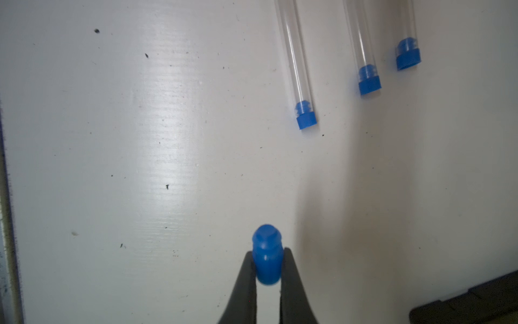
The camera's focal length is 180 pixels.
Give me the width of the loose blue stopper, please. 0.6 inches
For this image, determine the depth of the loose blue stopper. 3.2 inches
